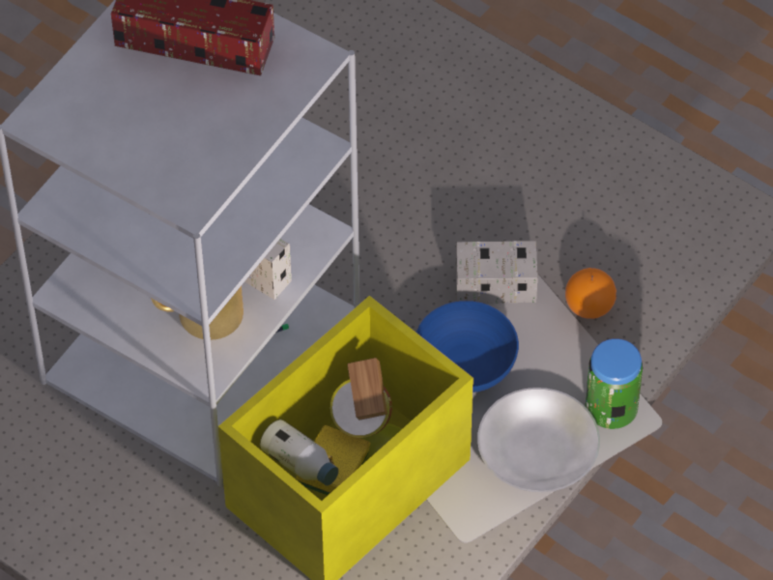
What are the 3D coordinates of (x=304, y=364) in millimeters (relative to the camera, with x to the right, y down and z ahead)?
(-114, 105, 4399)

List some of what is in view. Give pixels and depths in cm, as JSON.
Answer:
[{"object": "block", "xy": [367, 389], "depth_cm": 441.2}, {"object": "bowl", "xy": [538, 440], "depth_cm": 457.4}]

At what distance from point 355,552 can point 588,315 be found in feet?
1.73

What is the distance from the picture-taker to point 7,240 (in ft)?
19.02

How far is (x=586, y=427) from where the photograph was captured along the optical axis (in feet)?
14.97

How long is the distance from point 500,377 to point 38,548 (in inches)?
27.95

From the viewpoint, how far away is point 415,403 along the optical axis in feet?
14.91

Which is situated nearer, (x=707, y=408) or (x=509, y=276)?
(x=509, y=276)

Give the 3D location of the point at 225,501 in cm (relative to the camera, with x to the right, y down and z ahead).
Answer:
(-23.0, 30.2, 450.4)

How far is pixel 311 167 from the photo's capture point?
4.34 meters

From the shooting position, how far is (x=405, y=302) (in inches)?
185.79

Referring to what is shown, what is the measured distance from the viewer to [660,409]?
5584mm

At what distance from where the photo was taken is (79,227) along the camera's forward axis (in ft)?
14.06

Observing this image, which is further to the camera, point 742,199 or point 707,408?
point 707,408

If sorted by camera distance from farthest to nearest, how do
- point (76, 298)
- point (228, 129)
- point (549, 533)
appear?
point (549, 533), point (76, 298), point (228, 129)

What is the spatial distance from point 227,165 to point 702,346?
5.800ft

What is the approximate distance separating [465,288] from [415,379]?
9.57 inches

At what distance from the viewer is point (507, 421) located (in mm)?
4582
